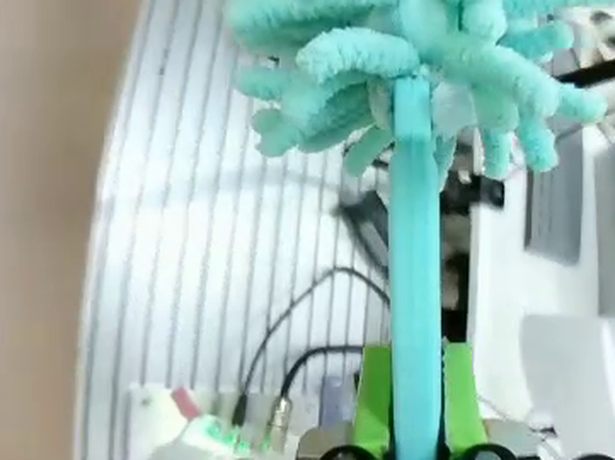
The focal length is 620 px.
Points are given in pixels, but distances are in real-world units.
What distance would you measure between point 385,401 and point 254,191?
2.065ft

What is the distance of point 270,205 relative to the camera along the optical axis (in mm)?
752

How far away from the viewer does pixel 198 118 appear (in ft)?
2.324

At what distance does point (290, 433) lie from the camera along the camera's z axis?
70.5cm

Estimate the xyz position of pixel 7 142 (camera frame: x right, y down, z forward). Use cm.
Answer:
(-24.0, -6.9, 45.2)

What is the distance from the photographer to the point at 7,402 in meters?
0.431

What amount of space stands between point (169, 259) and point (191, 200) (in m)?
0.073

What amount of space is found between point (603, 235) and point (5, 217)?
885 mm

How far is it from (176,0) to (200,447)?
1.676 ft

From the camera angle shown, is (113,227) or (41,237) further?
(113,227)

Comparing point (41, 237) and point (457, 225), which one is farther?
point (457, 225)

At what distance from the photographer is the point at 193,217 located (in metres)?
0.693

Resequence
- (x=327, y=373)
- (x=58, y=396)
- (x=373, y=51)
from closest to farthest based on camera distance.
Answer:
(x=373, y=51), (x=58, y=396), (x=327, y=373)

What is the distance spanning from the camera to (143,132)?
66.7 cm

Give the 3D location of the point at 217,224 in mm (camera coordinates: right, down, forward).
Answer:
(-104, -7, 708)

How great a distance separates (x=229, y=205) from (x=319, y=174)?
0.462 feet

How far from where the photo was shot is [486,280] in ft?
2.638

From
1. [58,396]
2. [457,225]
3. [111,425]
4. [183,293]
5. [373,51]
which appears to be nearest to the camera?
[373,51]

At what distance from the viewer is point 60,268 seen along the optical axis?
469 mm

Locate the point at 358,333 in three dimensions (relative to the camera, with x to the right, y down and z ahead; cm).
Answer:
(6.6, 13.5, 79.6)

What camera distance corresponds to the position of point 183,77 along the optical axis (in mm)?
702

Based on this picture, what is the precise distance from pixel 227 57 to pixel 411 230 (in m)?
0.660

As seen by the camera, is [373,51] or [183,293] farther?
[183,293]
